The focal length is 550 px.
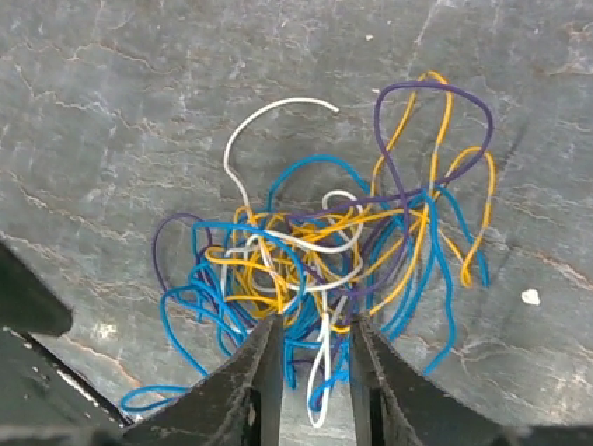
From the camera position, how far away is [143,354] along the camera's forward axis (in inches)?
10.81

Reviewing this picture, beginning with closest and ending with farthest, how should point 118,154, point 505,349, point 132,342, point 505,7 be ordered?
1. point 505,349
2. point 505,7
3. point 132,342
4. point 118,154

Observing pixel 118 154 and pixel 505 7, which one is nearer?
pixel 505 7

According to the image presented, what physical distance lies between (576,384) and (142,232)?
0.699 feet

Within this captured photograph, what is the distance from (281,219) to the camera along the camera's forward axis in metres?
0.256

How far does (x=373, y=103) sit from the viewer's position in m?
0.250

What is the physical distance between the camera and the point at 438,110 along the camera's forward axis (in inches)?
9.42

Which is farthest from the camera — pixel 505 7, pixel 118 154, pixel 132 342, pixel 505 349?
pixel 118 154

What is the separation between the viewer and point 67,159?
0.311m

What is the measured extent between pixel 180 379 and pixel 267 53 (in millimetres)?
164

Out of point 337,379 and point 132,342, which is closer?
point 337,379

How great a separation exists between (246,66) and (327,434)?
0.587 feet

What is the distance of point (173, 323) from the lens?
27.1cm

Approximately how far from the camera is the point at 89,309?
29.1 centimetres

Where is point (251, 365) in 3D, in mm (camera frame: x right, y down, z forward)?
(-9, 29, 109)

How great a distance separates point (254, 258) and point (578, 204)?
13.5 centimetres

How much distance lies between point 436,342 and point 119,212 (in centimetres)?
17.5

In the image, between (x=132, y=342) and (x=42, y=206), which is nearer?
(x=132, y=342)

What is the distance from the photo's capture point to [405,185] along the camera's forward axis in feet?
0.785

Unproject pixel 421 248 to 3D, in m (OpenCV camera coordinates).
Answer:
(0.053, 0.011, 0.232)

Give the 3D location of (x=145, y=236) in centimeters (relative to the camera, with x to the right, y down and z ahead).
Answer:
(-7.7, 0.7, 28.5)

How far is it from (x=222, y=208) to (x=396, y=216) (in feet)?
0.283

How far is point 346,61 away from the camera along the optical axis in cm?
25.9
